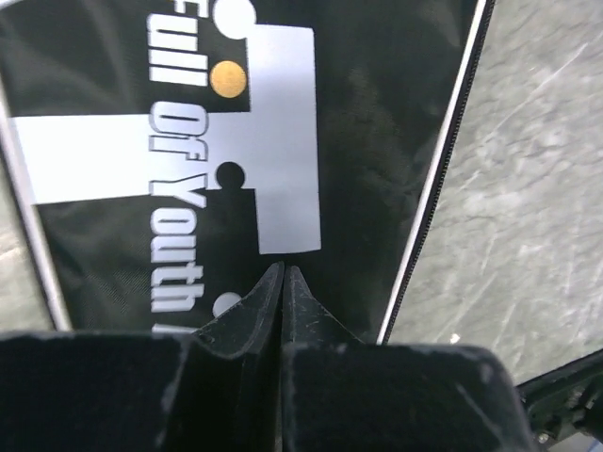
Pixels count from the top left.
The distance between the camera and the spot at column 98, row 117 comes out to 0.128 m.
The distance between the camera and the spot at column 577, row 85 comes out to 0.235 m.
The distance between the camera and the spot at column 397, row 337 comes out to 0.240 m.
